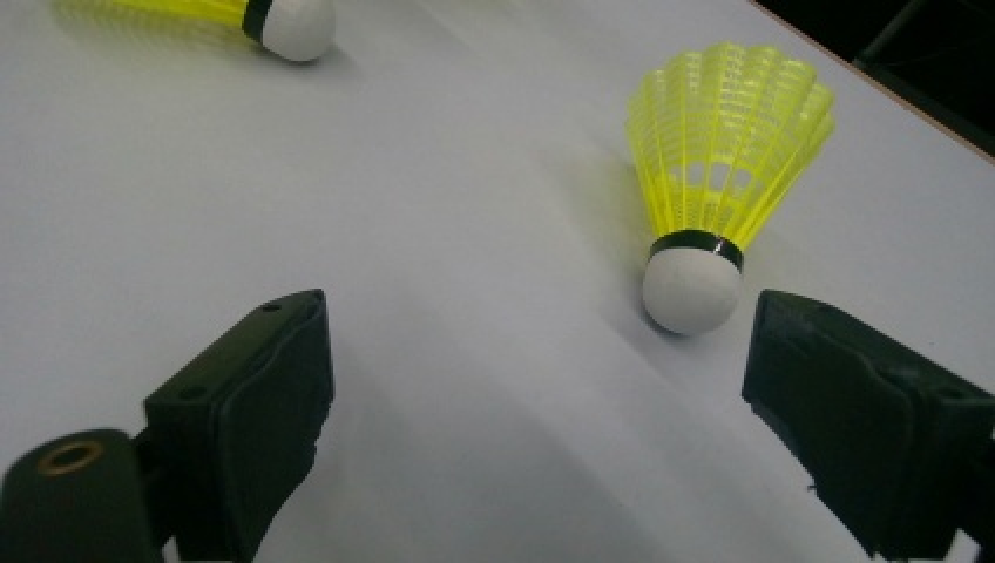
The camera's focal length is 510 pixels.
How wide do my fingers need to spread to hold the yellow shuttlecock at column 730, row 118? Answer in mm. Just the number.
=> 50
Please tell me the depth of the yellow shuttlecock at column 730, row 118 as seen from the camera. Answer in mm. Just the number.
=> 146
